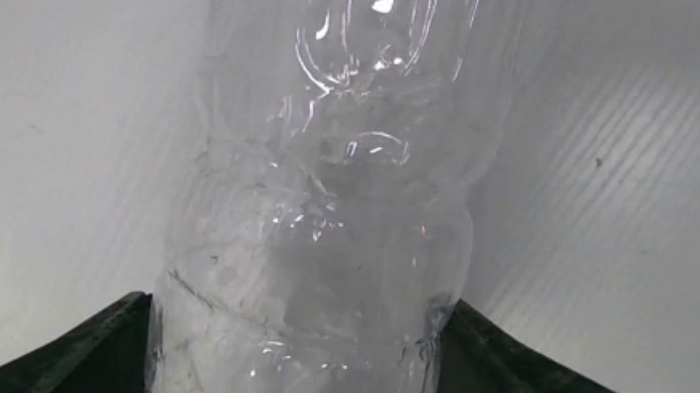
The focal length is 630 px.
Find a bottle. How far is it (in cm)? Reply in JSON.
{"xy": [321, 231], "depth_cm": 15.8}
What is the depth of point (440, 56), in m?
0.187
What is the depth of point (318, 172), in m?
0.169
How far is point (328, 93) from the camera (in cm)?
18.2
